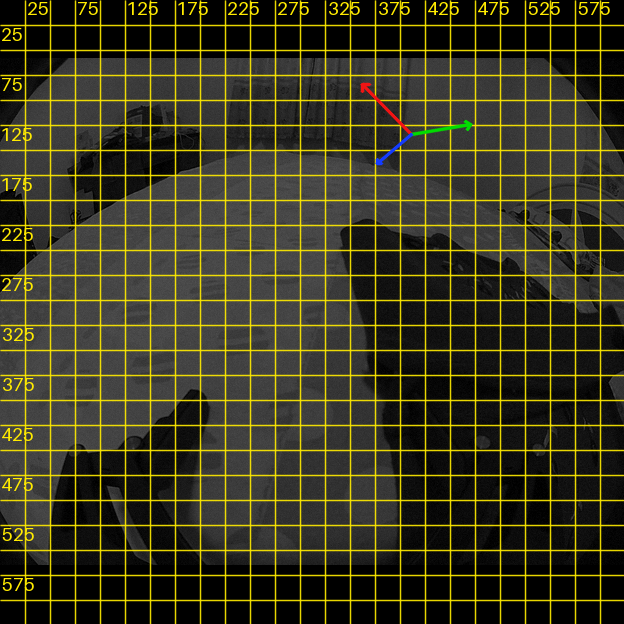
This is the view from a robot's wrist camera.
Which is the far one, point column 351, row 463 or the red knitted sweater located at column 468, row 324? The red knitted sweater located at column 468, row 324 is further.
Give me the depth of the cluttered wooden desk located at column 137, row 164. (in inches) About 40.9 in from the camera.
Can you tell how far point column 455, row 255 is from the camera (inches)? 10.0 in or so.
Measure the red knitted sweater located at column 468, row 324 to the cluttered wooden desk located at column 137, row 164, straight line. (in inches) Close to 74.8 in.
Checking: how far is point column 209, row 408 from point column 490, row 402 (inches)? Roughly 6.1 in in a straight line.
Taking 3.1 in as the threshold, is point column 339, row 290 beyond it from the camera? yes
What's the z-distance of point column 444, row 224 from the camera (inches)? Somewhere near 14.3 in.
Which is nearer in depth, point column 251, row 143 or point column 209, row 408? It's point column 209, row 408.
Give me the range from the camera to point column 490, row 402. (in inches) Close to 3.9 in.
